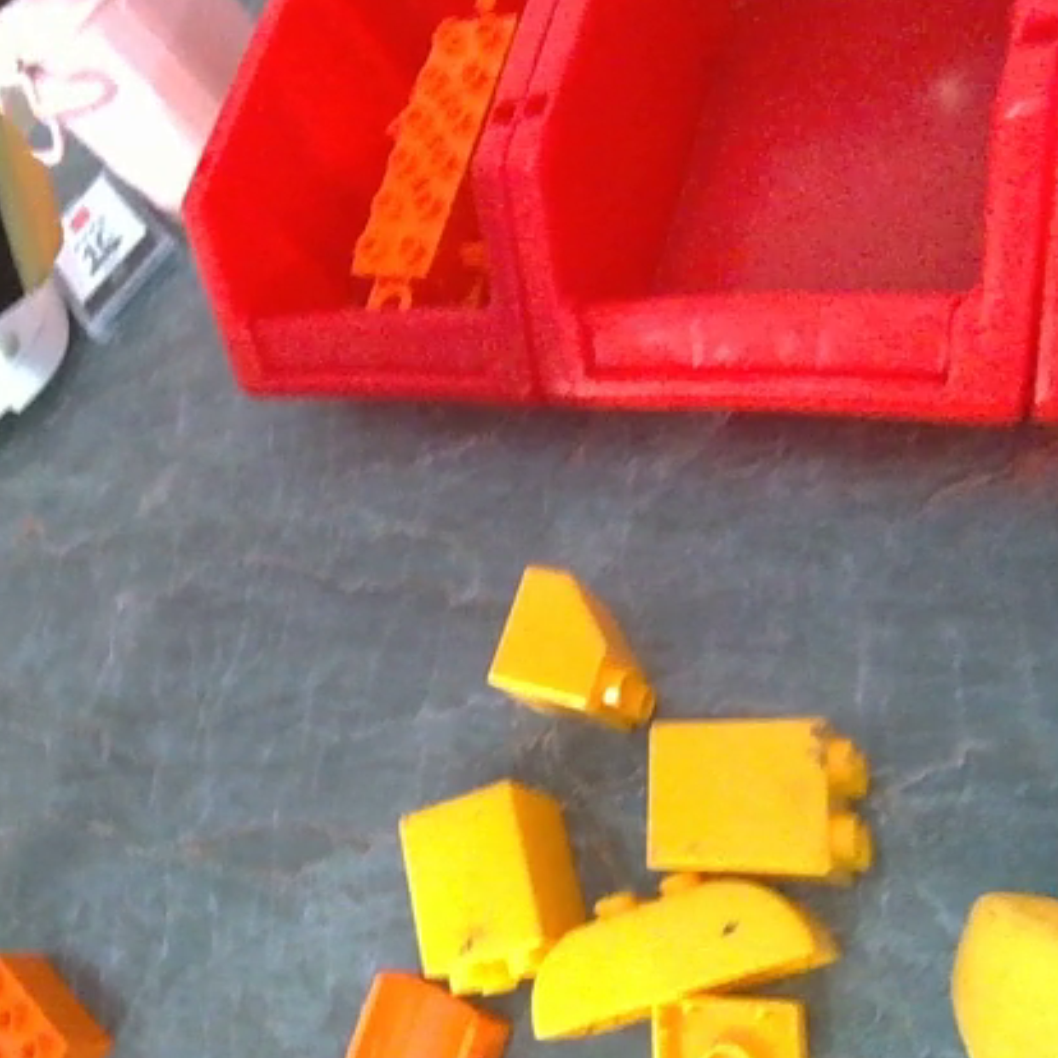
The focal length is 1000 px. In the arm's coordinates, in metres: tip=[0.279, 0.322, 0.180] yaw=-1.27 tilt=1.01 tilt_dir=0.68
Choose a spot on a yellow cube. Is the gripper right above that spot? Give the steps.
Yellow cube: pixel (497, 893)
Going straight down, the gripper lands at: (825, 1000)
Offset right in the image ≈ -0.064 m
Offset up in the image ≈ 0.023 m
Image right, in the arm's axes = (cos(yaw), sin(yaw)) = (cos(-1.27), sin(-1.27)) = (0.296, -0.955)
Image up, in the arm's axes = (-sin(yaw), cos(yaw)) = (0.955, 0.296)
Move = offset right · image right + offset up · image up = -0.064 · (0.296, -0.955) + 0.023 · (0.955, 0.296) = (0.003, 0.068) m
Goal = tip + move = (0.279, 0.322) + (0.003, 0.068) = (0.282, 0.390) m
Distance to move = √(0.003² + 0.068²) = 0.068 m
Lined up (within 0.02 m)? 0.068 ≥ 0.02, so no
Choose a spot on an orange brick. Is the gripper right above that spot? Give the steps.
Orange brick: pixel (24, 1041)
Going straight down, the gripper lands at: (825, 1000)
Offset right in the image ≈ -0.233 m
Offset up in the image ≈ -0.009 m
Image right, in the arm's axes = (cos(yaw), sin(yaw)) = (cos(-1.27), sin(-1.27)) = (0.296, -0.955)
Image up, in the arm's axes = (-sin(yaw), cos(yaw)) = (0.955, 0.296)
Move = offset right · image right + offset up · image up = -0.233 · (0.296, -0.955) + (-0.009) · (0.955, 0.296) = (-0.078, 0.220) m
Goal = tip + move = (0.279, 0.322) + (-0.078, 0.220) = (0.201, 0.542) m
Distance to move = √((-0.078)² + 0.220²) = 0.233 m
Lined up (within 0.02 m)? 0.233 ≥ 0.02, so no
